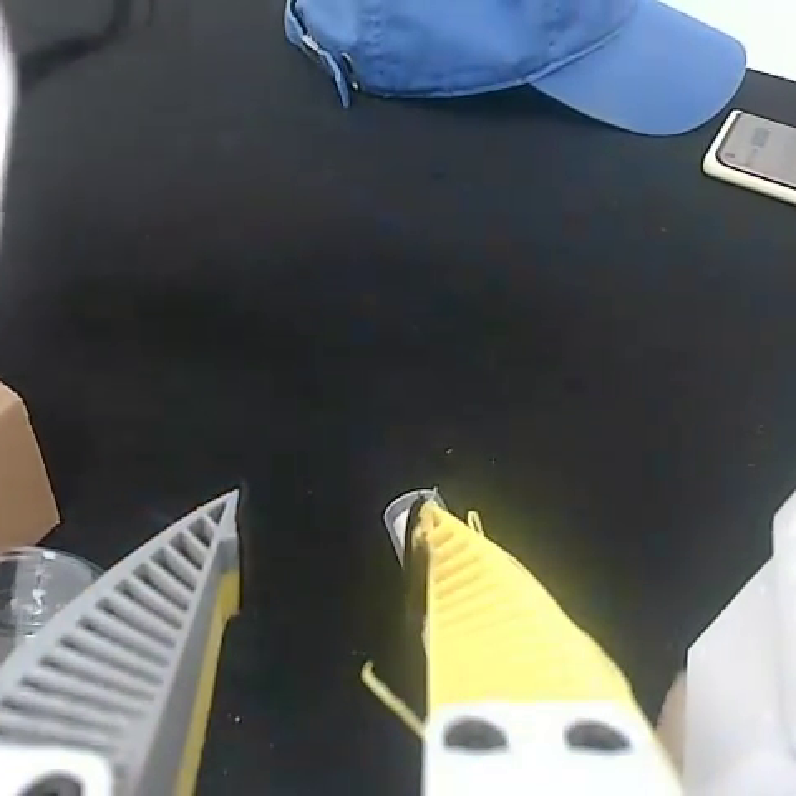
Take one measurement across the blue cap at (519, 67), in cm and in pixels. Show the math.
Actual size ≈ 26.1 cm
Edges: (324, 67), (743, 67)
Size in the image = 743 - 324 = 419 px
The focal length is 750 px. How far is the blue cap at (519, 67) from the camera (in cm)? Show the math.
Depth = focal length * actual size / size in the image = 750 * 26.1 / 419 = 46.7 cm
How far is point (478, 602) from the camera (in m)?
0.103
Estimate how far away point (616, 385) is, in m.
0.285
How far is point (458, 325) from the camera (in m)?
0.307
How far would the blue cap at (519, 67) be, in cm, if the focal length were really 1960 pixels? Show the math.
Depth = focal length * actual size / size in the image = 1960 * 26.1 / 419 = 122.1 cm
